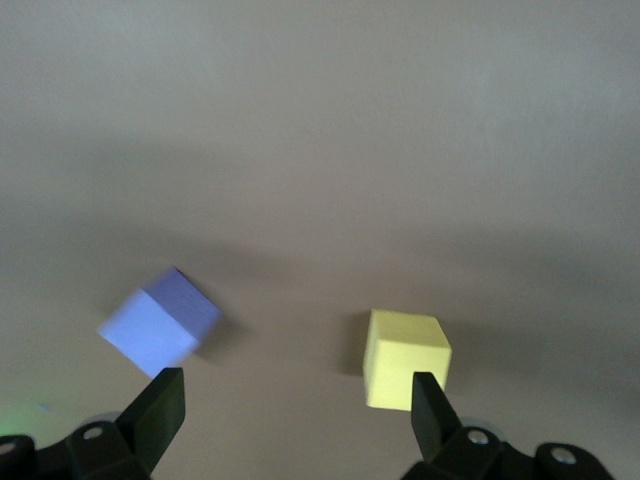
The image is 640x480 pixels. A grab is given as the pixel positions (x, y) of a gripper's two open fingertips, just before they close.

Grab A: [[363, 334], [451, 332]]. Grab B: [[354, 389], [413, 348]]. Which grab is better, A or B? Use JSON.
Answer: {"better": "A", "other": "finger_hits_object"}

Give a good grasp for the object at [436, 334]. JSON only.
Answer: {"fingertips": [[353, 369], [453, 347]]}

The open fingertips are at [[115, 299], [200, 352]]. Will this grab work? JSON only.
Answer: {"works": true}

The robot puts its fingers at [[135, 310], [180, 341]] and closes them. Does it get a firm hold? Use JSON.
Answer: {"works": false, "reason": "too_narrow"}

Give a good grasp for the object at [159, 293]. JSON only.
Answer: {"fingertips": [[141, 274], [190, 353]]}

